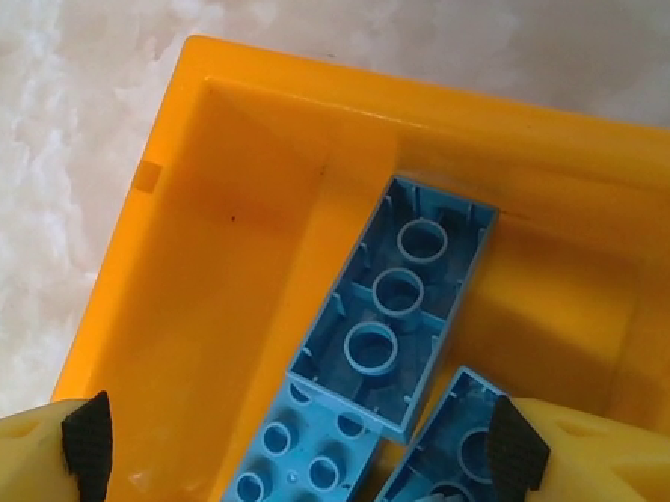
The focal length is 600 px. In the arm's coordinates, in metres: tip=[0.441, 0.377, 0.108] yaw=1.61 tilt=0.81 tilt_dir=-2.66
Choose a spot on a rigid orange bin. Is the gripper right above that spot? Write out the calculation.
Rigid orange bin: pixel (620, 303)
Going straight down, the gripper lands at: (394, 406)
Gap right in the picture ~ 0.055 m
Gap up in the picture ~ 0.025 m
Picture right, in the arm's axes = (cos(yaw), sin(yaw)) = (cos(1.61), sin(1.61)) = (-0.039, 0.999)
Picture up, in the arm's axes = (-sin(yaw), cos(yaw)) = (-0.999, -0.039)
Move = gap right * picture right + gap up * picture up = 0.055 * (-0.039, 0.999) + 0.025 * (-0.999, -0.039) = (-0.027, 0.054) m
Target = tip + move = (0.441, 0.377) + (-0.027, 0.054) = (0.414, 0.431) m
Distance to move = sqrt((-0.027)**2 + 0.054**2) = 0.060 m
Lined up (within 0.02 m)? 0.060 >= 0.02, so no
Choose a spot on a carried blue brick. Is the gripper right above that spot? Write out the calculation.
Carried blue brick: pixel (447, 463)
Going straight down, the gripper lands at: (394, 406)
Gap right in the picture ~ 0.009 m
Gap up in the picture ~ -0.013 m
Picture right, in the arm's axes = (cos(yaw), sin(yaw)) = (cos(1.61), sin(1.61)) = (-0.039, 0.999)
Picture up, in the arm's axes = (-sin(yaw), cos(yaw)) = (-0.999, -0.039)
Move = gap right * picture right + gap up * picture up = 0.009 * (-0.039, 0.999) + (-0.013) * (-0.999, -0.039) = (0.013, 0.009) m
Target = tip + move = (0.441, 0.377) + (0.013, 0.009) = (0.454, 0.386) m
Distance to move = sqrt(0.013**2 + 0.009**2) = 0.016 m
Lined up (within 0.02 m)? 0.016 < 0.02, so yes
